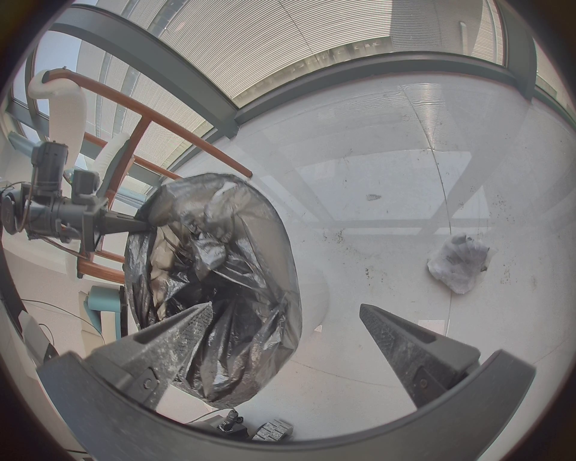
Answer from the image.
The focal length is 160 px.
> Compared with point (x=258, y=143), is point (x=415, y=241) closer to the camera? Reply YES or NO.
YES
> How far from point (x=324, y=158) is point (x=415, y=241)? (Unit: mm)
roughly 317 mm
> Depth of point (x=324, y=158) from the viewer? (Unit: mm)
roughly 414 mm
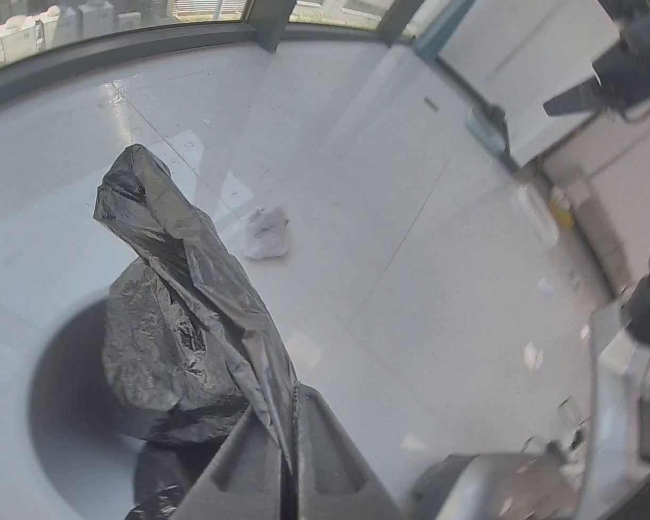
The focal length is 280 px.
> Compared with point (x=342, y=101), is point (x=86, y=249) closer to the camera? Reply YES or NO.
YES
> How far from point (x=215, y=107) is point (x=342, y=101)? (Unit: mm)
roughly 559 mm
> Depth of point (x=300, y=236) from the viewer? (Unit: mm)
roughly 617 mm
